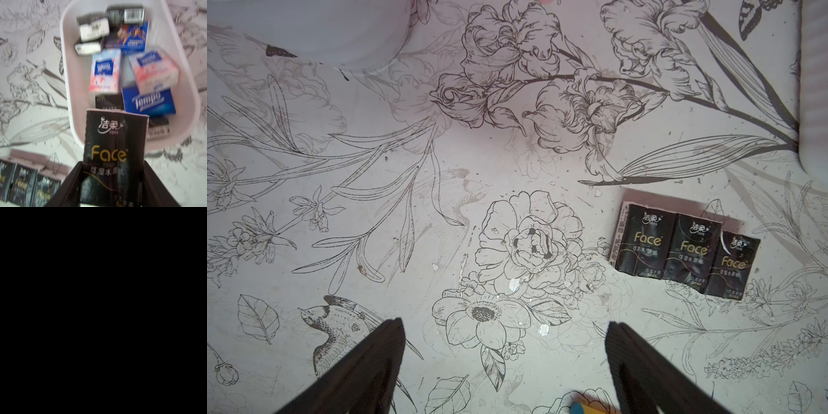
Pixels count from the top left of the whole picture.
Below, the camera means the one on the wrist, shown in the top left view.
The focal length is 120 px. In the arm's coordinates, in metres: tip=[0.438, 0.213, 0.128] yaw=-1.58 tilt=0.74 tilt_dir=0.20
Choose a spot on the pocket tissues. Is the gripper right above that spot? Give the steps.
Pocket tissues: pixel (148, 102)
Spot straight below the gripper: (112, 167)
Error right in the image: about 0.041 m
Error up in the image: about 0.068 m
Image right, in the arm's axes = (cos(yaw), sin(yaw)) = (cos(-1.58), sin(-1.58)) = (-0.009, -1.000)
Image up, in the arm's axes = (-sin(yaw), cos(yaw)) = (1.000, -0.009)
Move = error right * image right + error up * image up = 0.041 * (-0.009, -1.000) + 0.068 * (1.000, -0.009) = (0.068, -0.042) m
New position = tip + move = (0.438, 0.213) + (0.068, -0.042) = (0.506, 0.171) m
Length of the move = sqrt(0.068^2 + (-0.042)^2) = 0.080 m
Lined up (within 0.02 m)? 0.080 >= 0.02, so no
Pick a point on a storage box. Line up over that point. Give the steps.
Storage box: pixel (187, 75)
Spot straight below the gripper: (112, 167)
Error right in the image: about 0.086 m
Error up in the image: about 0.092 m
Image right, in the arm's axes = (cos(yaw), sin(yaw)) = (cos(-1.58), sin(-1.58)) = (-0.009, -1.000)
Image up, in the arm's axes = (-sin(yaw), cos(yaw)) = (1.000, -0.009)
Move = error right * image right + error up * image up = 0.086 * (-0.009, -1.000) + 0.092 * (1.000, -0.009) = (0.091, -0.087) m
New position = tip + move = (0.438, 0.213) + (0.091, -0.087) = (0.529, 0.126) m
Length of the move = sqrt(0.091^2 + (-0.087)^2) = 0.126 m
Lined up before moving (within 0.02 m)? 0.126 >= 0.02, so no
